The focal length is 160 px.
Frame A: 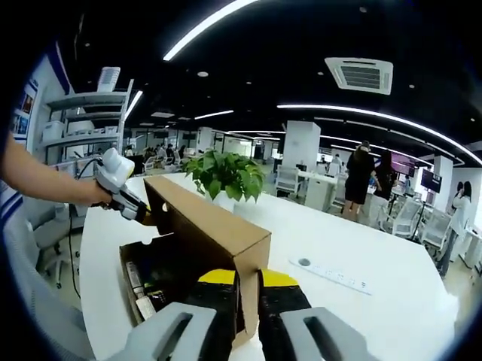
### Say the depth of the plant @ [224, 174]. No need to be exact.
About 0.6 m

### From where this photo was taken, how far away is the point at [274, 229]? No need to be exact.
About 0.7 m

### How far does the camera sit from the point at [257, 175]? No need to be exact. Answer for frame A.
About 0.7 m

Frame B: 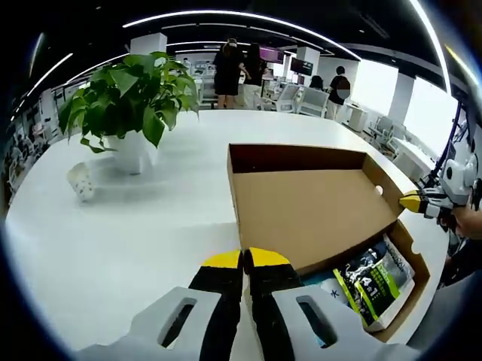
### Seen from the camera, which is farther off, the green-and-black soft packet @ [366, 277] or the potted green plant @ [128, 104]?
The potted green plant

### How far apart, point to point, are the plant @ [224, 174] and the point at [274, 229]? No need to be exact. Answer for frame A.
About 0.3 m

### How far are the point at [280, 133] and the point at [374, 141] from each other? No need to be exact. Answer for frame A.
About 3.7 m

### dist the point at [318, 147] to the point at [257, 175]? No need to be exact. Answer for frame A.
About 5.6 m

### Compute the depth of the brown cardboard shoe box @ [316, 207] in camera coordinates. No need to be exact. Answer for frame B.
About 0.2 m

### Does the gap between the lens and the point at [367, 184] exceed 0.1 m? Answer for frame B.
Yes

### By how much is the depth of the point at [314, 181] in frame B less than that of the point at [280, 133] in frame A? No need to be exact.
5.2 m

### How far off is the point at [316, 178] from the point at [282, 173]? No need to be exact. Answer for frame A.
About 0.8 m

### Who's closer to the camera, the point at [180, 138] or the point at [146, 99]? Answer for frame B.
The point at [146, 99]

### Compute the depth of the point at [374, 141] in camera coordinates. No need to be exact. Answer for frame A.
About 4.3 m

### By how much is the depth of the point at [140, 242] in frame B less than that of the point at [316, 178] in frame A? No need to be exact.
2.7 m

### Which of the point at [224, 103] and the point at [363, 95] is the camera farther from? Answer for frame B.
The point at [363, 95]

